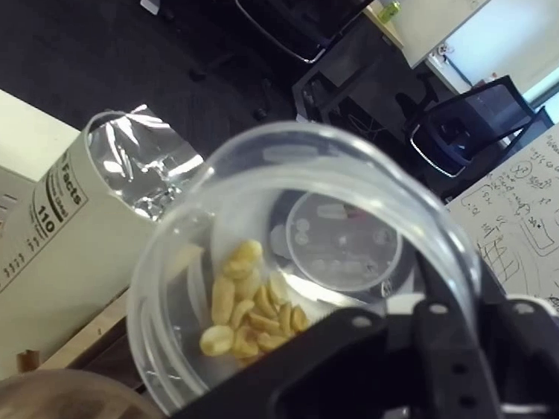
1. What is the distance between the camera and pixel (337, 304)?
18cm
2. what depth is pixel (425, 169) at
392cm
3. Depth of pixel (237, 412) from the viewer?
9cm
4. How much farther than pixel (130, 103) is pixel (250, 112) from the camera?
73cm
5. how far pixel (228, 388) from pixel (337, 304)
8cm
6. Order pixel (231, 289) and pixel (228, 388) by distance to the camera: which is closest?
pixel (228, 388)
